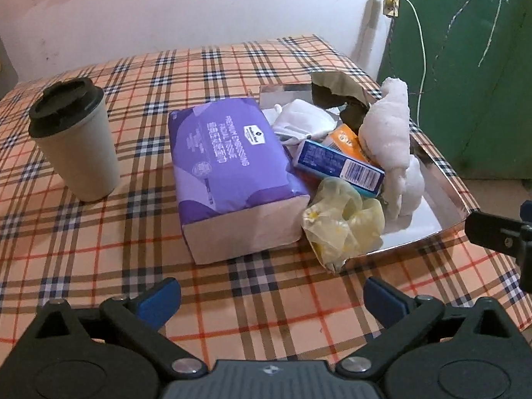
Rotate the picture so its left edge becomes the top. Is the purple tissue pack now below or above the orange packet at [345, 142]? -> above
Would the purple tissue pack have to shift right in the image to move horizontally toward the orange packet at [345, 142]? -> yes
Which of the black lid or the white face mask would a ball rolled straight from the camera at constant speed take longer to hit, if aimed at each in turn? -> the white face mask
